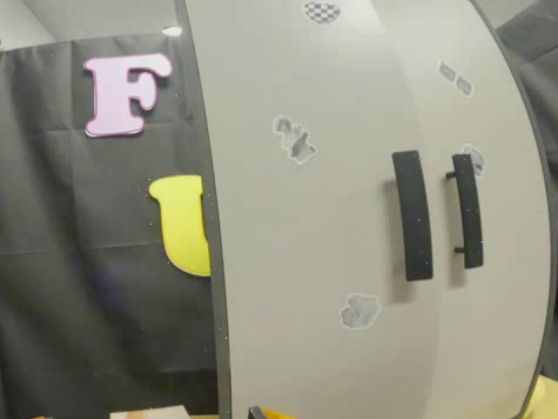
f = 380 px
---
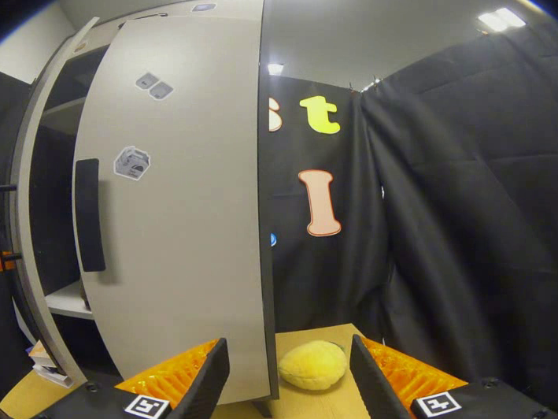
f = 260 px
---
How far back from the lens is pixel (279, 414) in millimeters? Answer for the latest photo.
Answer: 371 millimeters.
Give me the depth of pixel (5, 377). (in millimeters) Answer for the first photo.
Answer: 757 millimeters.
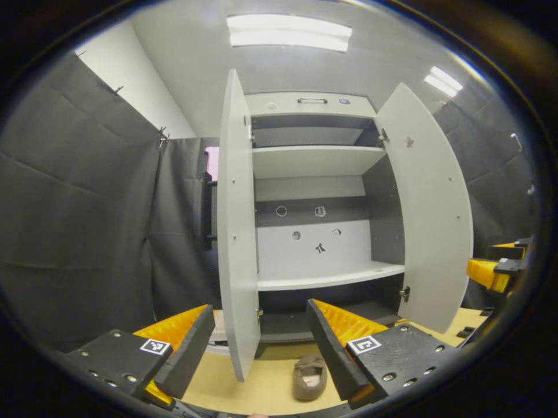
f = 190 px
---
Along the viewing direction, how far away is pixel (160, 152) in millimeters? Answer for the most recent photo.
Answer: 1220 millimeters.
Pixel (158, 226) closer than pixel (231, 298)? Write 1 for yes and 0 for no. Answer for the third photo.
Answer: 0
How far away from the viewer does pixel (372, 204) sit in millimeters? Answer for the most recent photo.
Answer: 766 millimeters.
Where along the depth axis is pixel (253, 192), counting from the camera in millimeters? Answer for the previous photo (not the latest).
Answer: 344 millimeters.
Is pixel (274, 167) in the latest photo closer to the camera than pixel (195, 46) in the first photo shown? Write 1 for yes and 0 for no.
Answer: 0
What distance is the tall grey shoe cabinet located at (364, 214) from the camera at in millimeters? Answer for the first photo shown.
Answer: 449 millimeters.
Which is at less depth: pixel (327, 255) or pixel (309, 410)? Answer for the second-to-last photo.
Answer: Pixel (309, 410).
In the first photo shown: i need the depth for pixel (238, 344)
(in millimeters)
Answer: 450 millimeters.
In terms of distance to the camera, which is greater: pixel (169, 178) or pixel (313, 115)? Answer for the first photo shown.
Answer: Pixel (169, 178).
